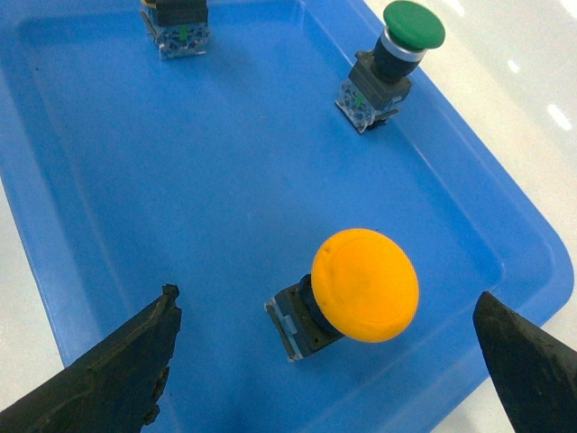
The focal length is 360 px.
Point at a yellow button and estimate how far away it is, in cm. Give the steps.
Pixel: (363, 277)
Endpoints: (324, 244), (406, 326)
Span in the image = √((406 - 324)² + (326 - 244)²) = 116 px
Actual span ≈ 3.7 cm
Depth = focal length × actual span / span in the image = 360 × 3.7 / 116 = 11.5 cm
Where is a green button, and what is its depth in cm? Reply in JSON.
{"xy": [416, 29], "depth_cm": 19.5}
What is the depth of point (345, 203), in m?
0.222
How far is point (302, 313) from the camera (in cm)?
14.2
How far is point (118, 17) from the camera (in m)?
0.239
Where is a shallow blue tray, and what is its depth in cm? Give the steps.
Pixel: (203, 173)
Endpoints: (15, 216), (541, 216)
Span in the image = 541 - 15 = 526 px
Actual span ≈ 27.7 cm
Depth = focal length × actual span / span in the image = 360 × 27.7 / 526 = 19.0 cm
